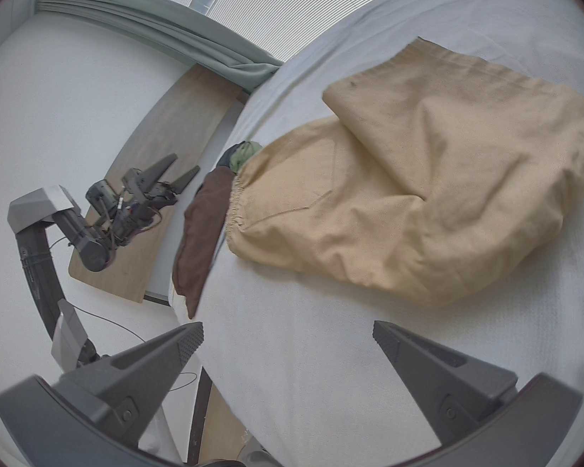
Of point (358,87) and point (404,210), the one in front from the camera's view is point (404,210).
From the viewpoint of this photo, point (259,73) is 914 mm away.
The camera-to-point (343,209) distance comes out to 166 mm.
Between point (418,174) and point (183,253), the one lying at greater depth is point (183,253).
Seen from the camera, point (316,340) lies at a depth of 155 mm.
